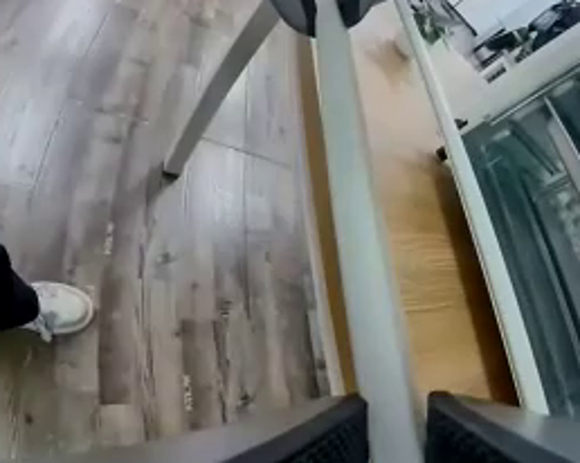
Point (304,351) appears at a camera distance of one hundred five centimetres.
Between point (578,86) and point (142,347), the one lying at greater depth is point (142,347).
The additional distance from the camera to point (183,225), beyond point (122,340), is twenty centimetres.
